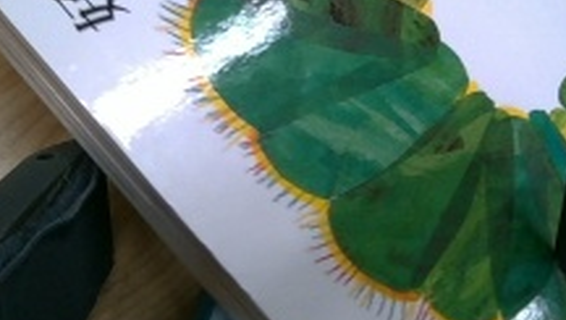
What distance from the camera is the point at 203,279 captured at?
0.077 m

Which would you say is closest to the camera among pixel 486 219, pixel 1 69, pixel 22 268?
pixel 22 268

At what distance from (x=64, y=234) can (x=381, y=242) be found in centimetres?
4.3

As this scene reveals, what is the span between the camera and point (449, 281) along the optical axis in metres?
0.082

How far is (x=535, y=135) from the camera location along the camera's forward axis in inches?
3.81

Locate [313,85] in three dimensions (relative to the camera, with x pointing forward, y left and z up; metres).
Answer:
(0.082, -0.004, 0.011)

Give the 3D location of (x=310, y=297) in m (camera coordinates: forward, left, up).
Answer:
(0.073, -0.004, -0.018)

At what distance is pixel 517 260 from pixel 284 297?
39mm

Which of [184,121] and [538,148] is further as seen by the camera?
[538,148]

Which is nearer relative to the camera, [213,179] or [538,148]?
[213,179]

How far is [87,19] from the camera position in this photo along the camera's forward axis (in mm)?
72

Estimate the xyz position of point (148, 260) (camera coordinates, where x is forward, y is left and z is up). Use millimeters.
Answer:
(115, 27, -20)

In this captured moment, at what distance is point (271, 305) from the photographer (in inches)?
2.78

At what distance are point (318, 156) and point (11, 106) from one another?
0.068m

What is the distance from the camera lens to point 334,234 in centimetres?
7.7

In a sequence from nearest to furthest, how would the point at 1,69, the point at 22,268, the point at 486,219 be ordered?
1. the point at 22,268
2. the point at 486,219
3. the point at 1,69

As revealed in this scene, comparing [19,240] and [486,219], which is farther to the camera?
[486,219]

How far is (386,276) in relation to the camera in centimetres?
7.8

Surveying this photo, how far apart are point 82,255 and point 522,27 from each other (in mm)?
85

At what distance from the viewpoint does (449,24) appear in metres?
0.096

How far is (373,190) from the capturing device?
0.081 meters

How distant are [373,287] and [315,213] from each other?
0.041ft
